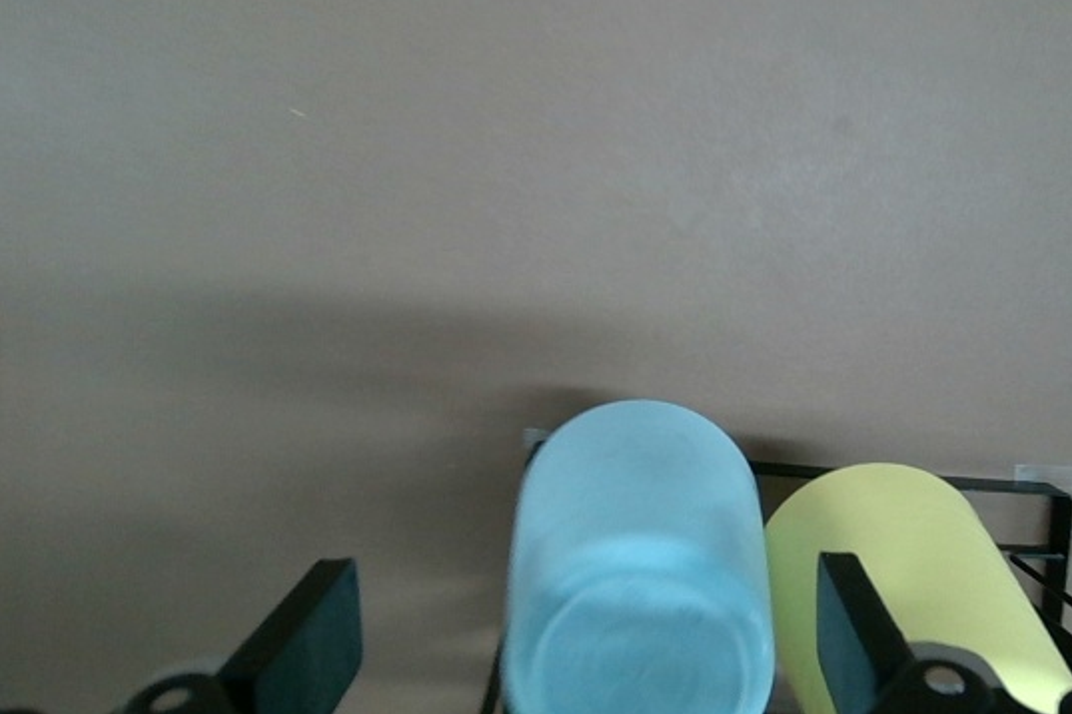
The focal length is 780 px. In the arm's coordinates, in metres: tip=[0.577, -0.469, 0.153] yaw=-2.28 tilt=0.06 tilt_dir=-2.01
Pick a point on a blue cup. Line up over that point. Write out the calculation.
Blue cup: pixel (637, 599)
Spot straight below the gripper: (592, 565)
Offset right in the image ≈ 0.009 m
Offset up in the image ≈ -0.006 m
Image right, in the arm's axes = (cos(yaw), sin(yaw)) = (cos(-2.28), sin(-2.28)) = (-0.651, -0.759)
Image up, in the arm's axes = (-sin(yaw), cos(yaw)) = (0.759, -0.651)
Move = offset right × image right + offset up × image up = 0.009 × (-0.651, -0.759) + (-0.006) × (0.759, -0.651) = (-0.010, -0.003) m
New position = tip + move = (0.577, -0.469) + (-0.010, -0.003) = (0.567, -0.472) m
Distance to move = √((-0.010)² + (-0.003)²) = 0.010 m
Lined up to begin with (within 0.02 m)? 0.010 < 0.02, so yes
